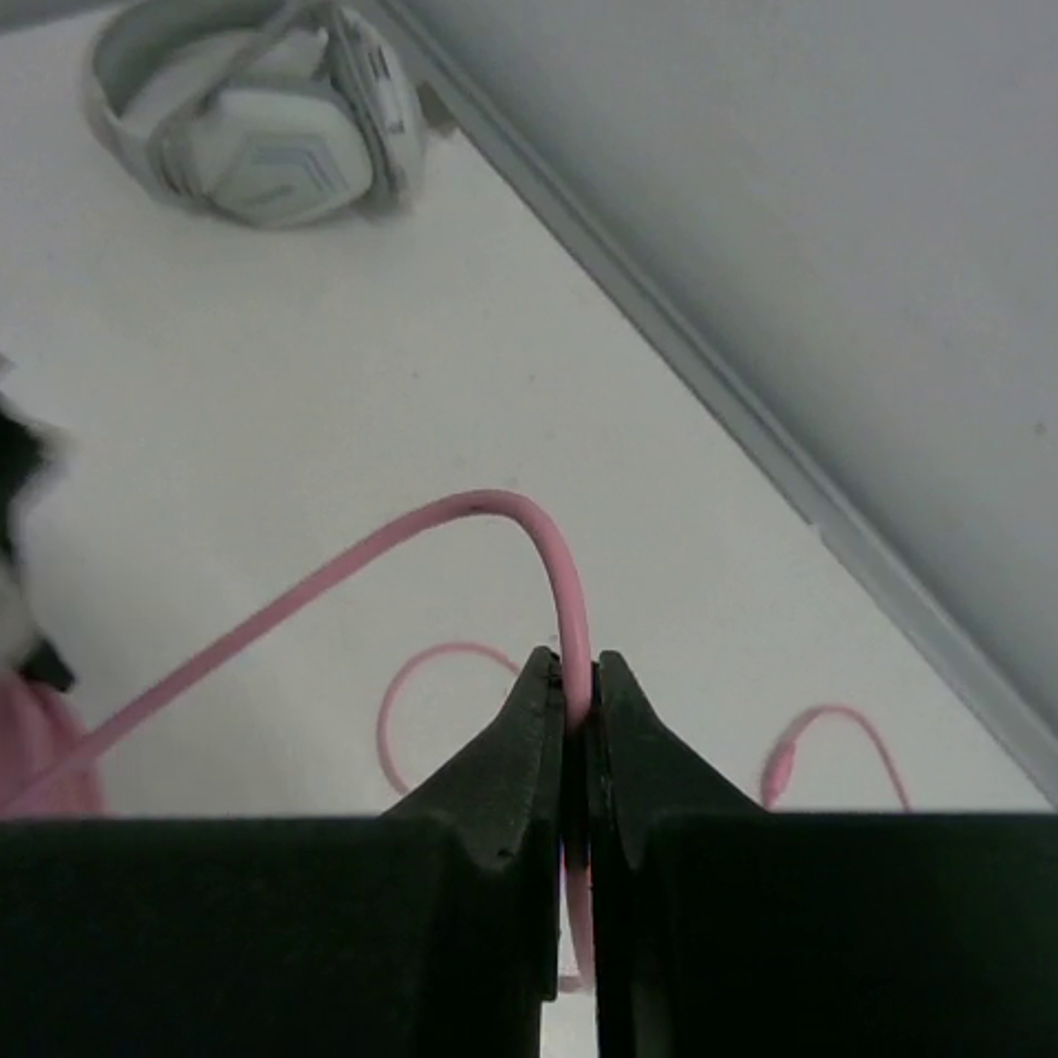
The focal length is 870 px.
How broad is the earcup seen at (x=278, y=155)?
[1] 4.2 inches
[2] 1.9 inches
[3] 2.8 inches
1

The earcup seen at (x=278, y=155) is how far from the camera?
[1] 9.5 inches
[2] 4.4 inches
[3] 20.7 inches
3

